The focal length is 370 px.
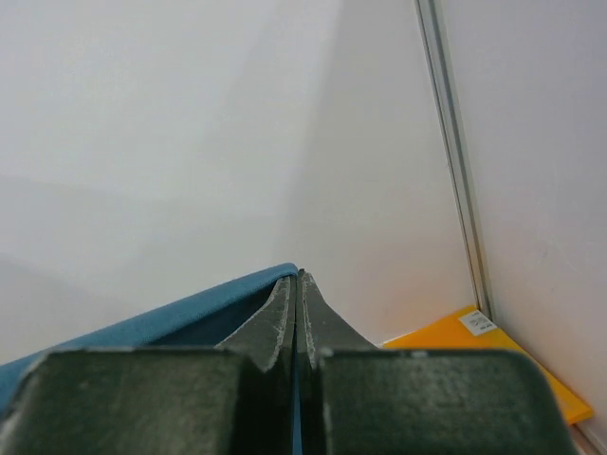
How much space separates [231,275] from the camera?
0.78m

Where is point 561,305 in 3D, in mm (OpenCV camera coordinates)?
(396, 118, 561)

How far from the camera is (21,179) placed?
669 mm

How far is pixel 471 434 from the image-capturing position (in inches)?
1.15

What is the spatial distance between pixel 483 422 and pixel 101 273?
2.768 feet

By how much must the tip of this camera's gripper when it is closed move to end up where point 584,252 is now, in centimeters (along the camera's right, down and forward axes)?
(36.1, 1.0, 31.7)

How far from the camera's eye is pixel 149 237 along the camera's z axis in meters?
0.73

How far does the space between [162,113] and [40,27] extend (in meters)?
0.21

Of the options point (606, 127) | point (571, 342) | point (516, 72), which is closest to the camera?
point (606, 127)

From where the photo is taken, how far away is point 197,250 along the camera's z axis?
0.75m

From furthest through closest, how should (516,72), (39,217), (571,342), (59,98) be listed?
(39,217) > (59,98) > (571,342) > (516,72)

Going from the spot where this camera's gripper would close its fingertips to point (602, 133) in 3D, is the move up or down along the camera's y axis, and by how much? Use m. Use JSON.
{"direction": "up", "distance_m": 0.118}

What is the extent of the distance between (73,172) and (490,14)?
0.71 meters

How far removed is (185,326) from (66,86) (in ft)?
2.20

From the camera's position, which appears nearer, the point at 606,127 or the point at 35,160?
the point at 606,127

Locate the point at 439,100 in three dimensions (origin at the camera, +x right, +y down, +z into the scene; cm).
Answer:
(24.8, -23.0, 66.5)

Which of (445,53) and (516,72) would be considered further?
(445,53)

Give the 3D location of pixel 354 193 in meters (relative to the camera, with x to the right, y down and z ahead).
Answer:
(0.104, -0.068, 0.734)

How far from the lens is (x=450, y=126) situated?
2.216 ft

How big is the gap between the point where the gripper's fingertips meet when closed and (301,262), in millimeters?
637

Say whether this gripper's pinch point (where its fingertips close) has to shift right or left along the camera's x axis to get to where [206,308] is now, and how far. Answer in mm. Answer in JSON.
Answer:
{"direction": "left", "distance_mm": 29}

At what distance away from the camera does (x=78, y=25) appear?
58.0 cm

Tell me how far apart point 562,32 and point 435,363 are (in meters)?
0.48

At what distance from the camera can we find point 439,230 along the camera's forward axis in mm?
783

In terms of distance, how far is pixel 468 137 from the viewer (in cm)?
65.6

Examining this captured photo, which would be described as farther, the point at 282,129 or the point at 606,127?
the point at 282,129

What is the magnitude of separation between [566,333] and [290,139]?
0.55 metres
